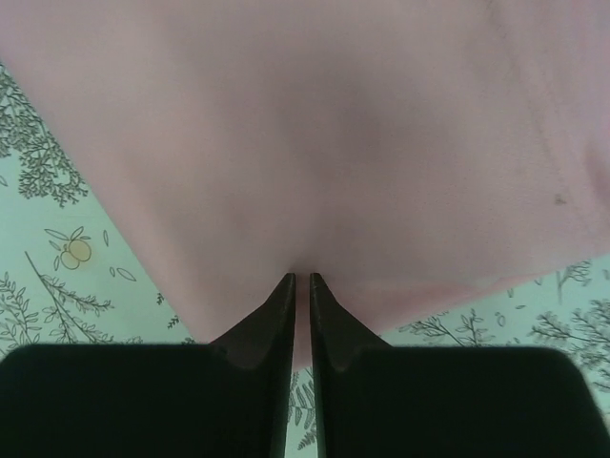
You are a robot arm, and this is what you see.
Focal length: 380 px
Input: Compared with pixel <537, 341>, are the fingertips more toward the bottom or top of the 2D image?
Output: The fingertips are nearer the top of the 2D image than pixel <537, 341>.
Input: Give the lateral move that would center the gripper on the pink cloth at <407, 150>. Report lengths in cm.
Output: I'd say 3.8 cm right.
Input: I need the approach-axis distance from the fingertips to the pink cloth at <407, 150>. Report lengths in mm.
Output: About 29 mm.
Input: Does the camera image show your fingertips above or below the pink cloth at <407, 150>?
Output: The fingertips appear below the pink cloth at <407, 150> in the camera image.
